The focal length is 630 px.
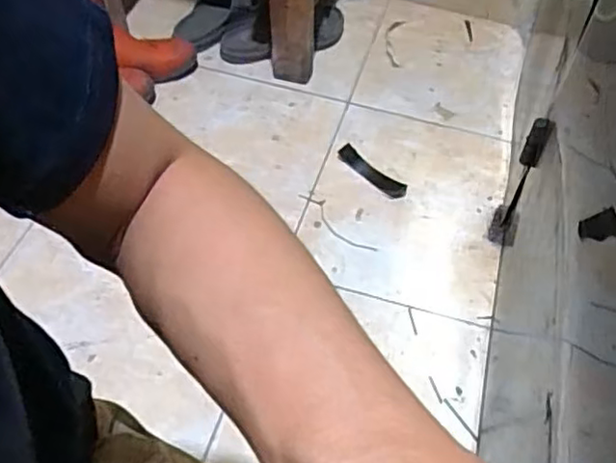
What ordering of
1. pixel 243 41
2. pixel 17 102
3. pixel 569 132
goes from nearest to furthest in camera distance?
pixel 17 102 < pixel 569 132 < pixel 243 41

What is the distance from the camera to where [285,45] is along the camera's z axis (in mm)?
1194

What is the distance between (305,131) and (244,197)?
89.4 centimetres

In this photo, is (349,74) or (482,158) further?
(349,74)

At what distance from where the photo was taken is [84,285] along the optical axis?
985mm

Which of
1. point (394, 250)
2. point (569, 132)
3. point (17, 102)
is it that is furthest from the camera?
point (569, 132)

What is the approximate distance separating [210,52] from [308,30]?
10.67 inches

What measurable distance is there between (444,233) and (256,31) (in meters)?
0.58

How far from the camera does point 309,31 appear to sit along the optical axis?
3.738 feet

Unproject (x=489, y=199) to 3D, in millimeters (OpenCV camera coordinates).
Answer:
(321, -57, 1090)

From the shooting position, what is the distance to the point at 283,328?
24.0 centimetres

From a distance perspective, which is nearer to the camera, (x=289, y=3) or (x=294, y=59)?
(x=289, y=3)

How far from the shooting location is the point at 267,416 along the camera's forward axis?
0.22 metres

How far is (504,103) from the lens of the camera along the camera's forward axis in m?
1.21

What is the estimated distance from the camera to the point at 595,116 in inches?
43.90

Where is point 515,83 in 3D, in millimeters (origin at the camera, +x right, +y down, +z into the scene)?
(427, -305, 1246)

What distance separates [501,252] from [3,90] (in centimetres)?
90.1

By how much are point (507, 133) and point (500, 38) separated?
0.31 m

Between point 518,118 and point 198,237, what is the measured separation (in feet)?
3.35

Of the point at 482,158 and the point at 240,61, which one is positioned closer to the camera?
the point at 482,158

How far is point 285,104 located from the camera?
1.23m

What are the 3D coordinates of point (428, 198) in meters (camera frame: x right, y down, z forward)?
(0.213, -0.059, 1.095)

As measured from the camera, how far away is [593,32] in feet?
3.42
